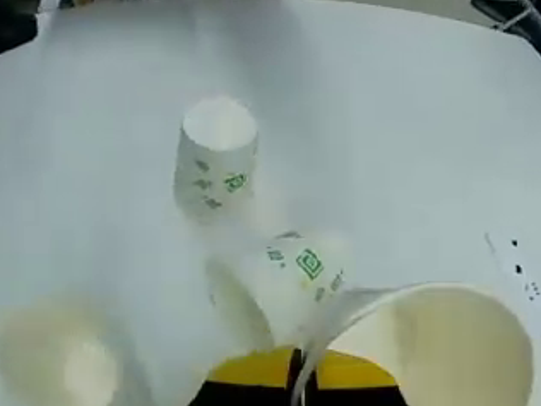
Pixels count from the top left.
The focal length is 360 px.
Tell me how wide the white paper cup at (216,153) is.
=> approximately 5.5 cm
